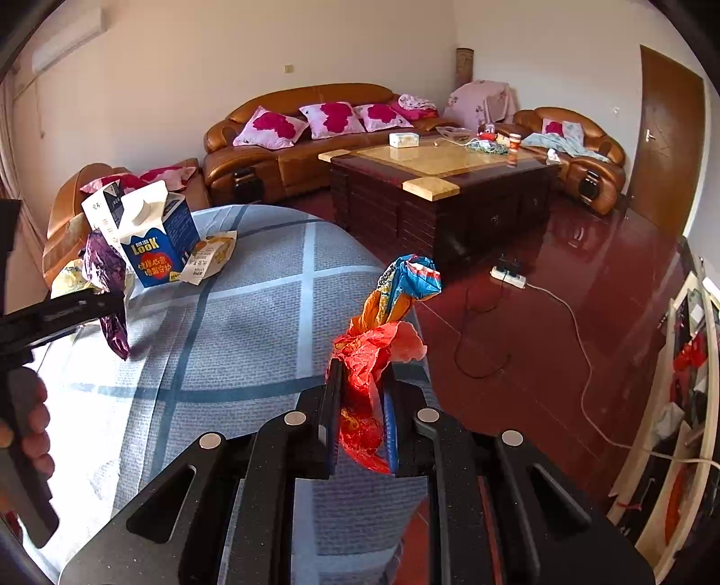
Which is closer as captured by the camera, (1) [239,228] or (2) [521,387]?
(1) [239,228]

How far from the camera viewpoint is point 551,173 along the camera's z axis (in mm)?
1238

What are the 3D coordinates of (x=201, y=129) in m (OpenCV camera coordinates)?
(-1.401, -1.509, 1.910)

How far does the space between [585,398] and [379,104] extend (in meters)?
2.760

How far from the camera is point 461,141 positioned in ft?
4.523

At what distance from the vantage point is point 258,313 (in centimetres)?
21.5

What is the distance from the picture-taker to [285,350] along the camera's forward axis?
18.2 cm

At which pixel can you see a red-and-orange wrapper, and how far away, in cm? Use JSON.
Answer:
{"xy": [373, 355], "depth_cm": 9.8}

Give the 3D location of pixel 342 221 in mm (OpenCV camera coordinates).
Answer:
(-73, -392, 1435)

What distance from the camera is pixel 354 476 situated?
0.115 meters

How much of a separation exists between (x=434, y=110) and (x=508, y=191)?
5.932ft

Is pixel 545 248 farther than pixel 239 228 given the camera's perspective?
Yes

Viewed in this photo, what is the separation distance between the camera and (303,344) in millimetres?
184

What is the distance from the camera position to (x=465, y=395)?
0.767 meters

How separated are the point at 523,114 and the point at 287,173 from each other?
9.096 ft

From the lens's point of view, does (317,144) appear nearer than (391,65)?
Yes

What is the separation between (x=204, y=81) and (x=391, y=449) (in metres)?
2.858

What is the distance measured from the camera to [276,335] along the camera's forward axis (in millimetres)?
195
